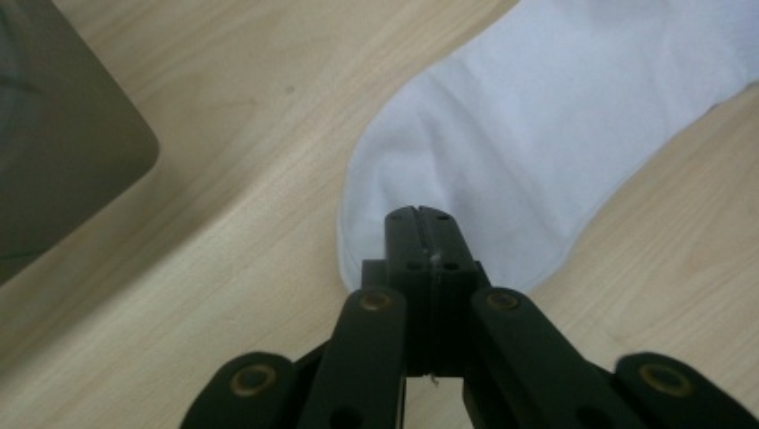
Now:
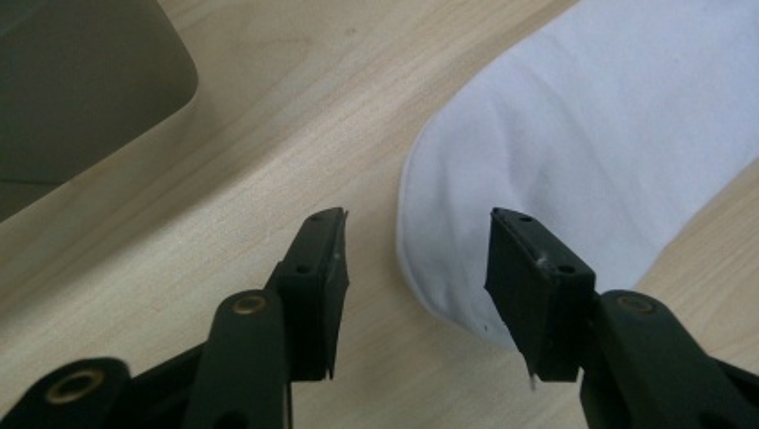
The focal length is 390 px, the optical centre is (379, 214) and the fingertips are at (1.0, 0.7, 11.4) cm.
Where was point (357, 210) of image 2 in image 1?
[309, 246]
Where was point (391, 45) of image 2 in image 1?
[326, 98]
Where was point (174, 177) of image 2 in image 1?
[147, 233]
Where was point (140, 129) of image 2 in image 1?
[113, 196]
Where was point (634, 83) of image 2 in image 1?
[534, 99]
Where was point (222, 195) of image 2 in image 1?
[191, 244]
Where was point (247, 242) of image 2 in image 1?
[217, 282]
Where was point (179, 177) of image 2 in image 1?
[152, 232]
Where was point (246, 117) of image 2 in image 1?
[205, 174]
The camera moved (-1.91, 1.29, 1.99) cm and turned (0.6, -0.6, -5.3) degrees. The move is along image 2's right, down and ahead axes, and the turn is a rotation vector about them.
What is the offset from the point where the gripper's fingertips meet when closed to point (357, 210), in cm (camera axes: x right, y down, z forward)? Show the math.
Match in image 1: (309, 246)
Lens distortion: small
Without the rotation = (309, 246) rotated by (-0.6, 0.6, 5.3) degrees = (310, 244)
Disparity in x = 310 − 357 = -47 px
Pixels from centre = 310 − 379 = -69 px
Depth = (focal length × move right − pixels from centre × move ahead) / disparity = (390 × (-1.91) − (-69) × 1.99) / (-47) = (-744.9 − (-137.31)) / (-47) = -607.59 / (-47) = 12.9 cm
Right of the camera = (x − centre x) × depth / focal length = (357 − 379) × 12.9 / 390 = -0.7 cm
Down from the camera = (y − centre y) × depth / focal length = (210 − 214) × 12.9 / 390 = -0.1 cm
From the fingertips = (right, down, depth) − fingertips = (-0.7, -0.1, 12.9) − (1.0, 0.7, 11.4) = (-1.7, -0.8, 1.5) cm
Would closing now pinch that exact spot? no
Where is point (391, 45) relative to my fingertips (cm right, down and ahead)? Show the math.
Match in image 1: (326, 98)
Lens distortion: small
Without the rotation = (326, 98) rotated by (-0.6, 0.6, 5.3) degrees = (341, 98)
Disparity in y = 98 − 45 = 53 px
Pixels from centre = 98 − 214 = -116 px
Depth = (focal length × move down − pixels from centre × move ahead) / disparity = (390 × 1.29 − (-116) × 1.99) / 53 = (503.1 − (-230.84)) / 53 = 733.94 / 53 = 13.8 cm
Right of the camera = (x − centre x) × depth / focal length = (391 − 379) × 13.8 / 390 = 0.4 cm
Down from the camera = (y − centre y) × depth / focal length = (45 − 214) × 13.8 / 390 = -6.0 cm
From the fingertips = (right, down, depth) − fingertips = (0.4, -6.0, 13.8) − (1.0, 0.7, 11.4) = (-0.6, -6.7, 2.4) cm
Would closing now pinch that exact spot? no
